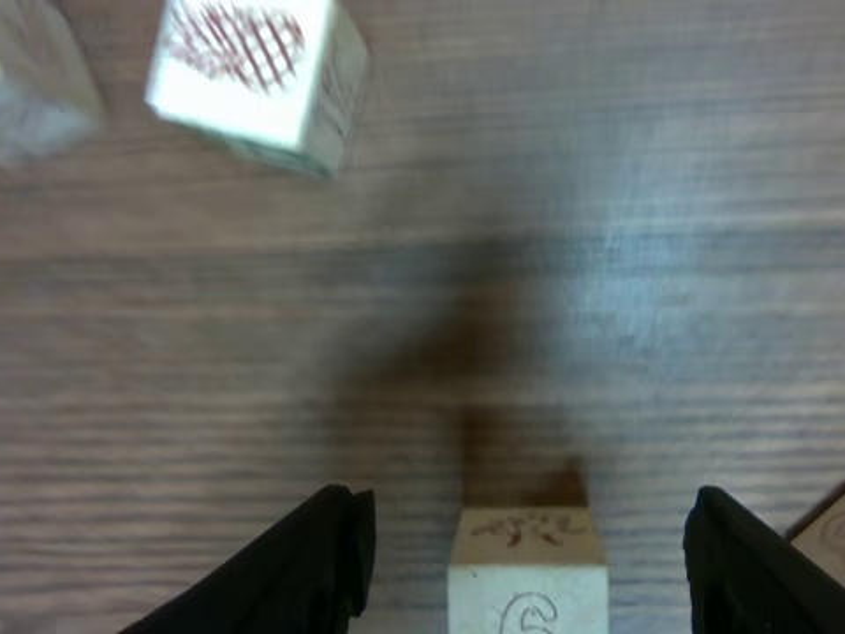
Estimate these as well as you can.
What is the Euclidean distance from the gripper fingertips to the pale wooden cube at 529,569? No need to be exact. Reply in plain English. The pale wooden cube at 529,569 is 0.02m away.
